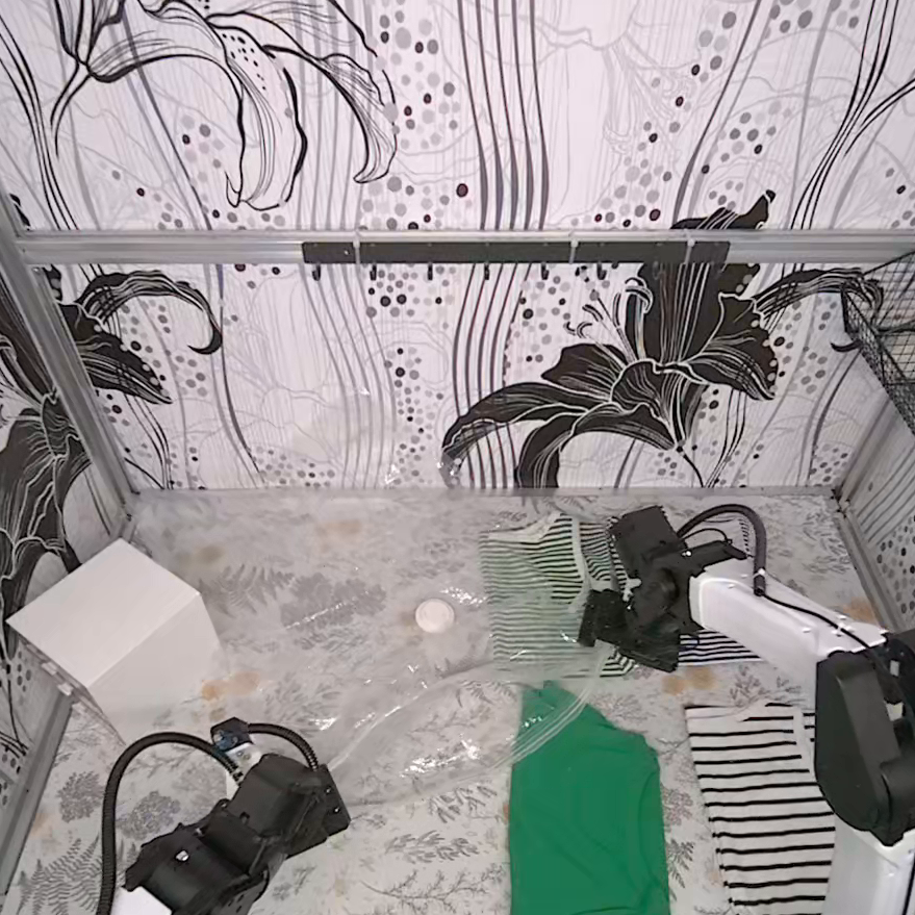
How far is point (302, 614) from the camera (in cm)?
108.3
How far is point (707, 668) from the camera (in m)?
1.025
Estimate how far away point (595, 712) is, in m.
0.962
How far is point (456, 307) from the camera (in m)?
1.030
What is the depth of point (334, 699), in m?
1.002
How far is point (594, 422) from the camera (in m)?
1.177
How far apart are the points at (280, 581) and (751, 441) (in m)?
0.767
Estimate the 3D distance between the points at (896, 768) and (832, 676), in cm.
7.8
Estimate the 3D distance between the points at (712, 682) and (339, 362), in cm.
68.1
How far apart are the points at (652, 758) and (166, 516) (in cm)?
81.5
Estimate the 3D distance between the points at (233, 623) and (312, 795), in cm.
47.2
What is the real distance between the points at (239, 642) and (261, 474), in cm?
31.7
